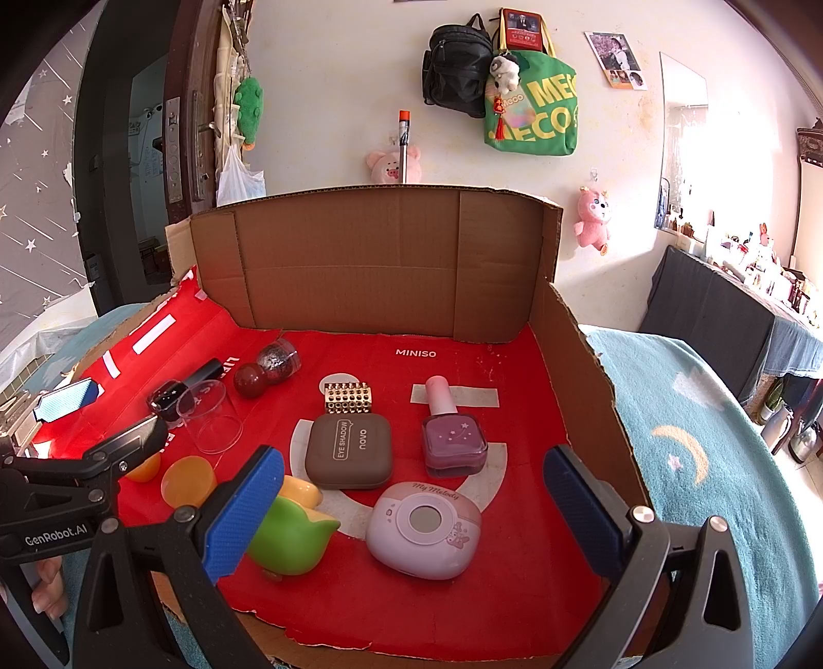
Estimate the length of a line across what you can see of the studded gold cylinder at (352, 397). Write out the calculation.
Actual size ≈ 2.9 cm
Opposite edges: (324, 397), (371, 397)
Apparent size = 371 − 324 = 47 px
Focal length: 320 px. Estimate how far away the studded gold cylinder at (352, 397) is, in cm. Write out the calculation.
Depth = focal length × actual size ÷ apparent size = 320 × 2.9 ÷ 47 = 19.7 cm
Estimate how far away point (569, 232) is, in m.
1.030
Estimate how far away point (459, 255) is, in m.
0.242
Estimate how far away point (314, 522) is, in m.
0.115
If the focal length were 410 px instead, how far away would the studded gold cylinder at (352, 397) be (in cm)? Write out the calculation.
Depth = focal length × actual size ÷ apparent size = 410 × 2.9 ÷ 47 = 25.3 cm
